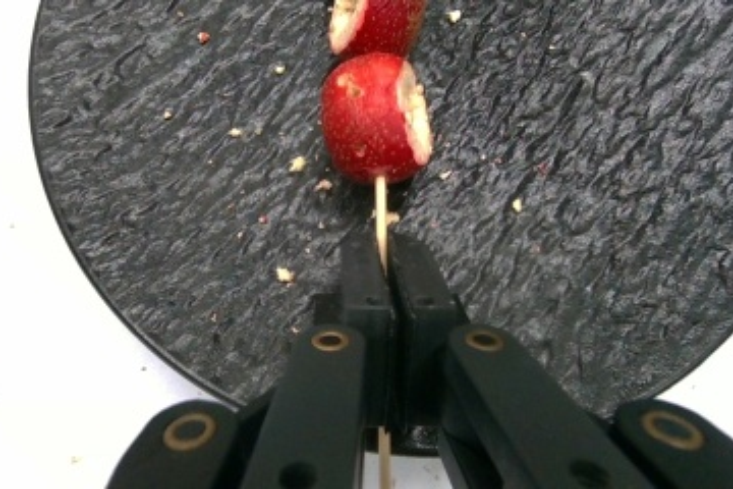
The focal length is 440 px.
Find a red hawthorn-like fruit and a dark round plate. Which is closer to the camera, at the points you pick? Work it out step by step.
Red hawthorn-like fruit: pixel (375, 129), depth ≈ 8.8 cm
Dark round plate: pixel (597, 96), depth ≈ 12.8 cm
Comparison: 8.8 < 12.8
Closer: red hawthorn-like fruit
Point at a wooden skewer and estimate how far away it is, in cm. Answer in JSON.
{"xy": [381, 441], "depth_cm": 8.2}
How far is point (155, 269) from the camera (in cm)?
10.8
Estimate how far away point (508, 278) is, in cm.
11.5
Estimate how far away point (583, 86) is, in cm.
13.0
